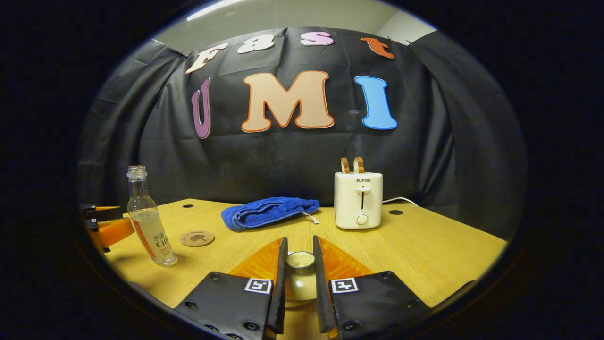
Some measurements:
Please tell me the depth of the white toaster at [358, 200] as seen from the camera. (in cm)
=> approximately 39.0 centimeters
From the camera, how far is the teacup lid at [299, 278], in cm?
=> approximately 8.8 centimeters
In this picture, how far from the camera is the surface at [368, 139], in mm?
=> approximately 599 millimeters
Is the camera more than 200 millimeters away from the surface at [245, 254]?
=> yes
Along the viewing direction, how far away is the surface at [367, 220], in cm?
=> approximately 37.9 centimeters
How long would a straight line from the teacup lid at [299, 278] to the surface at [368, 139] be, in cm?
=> approximately 64.0 centimeters
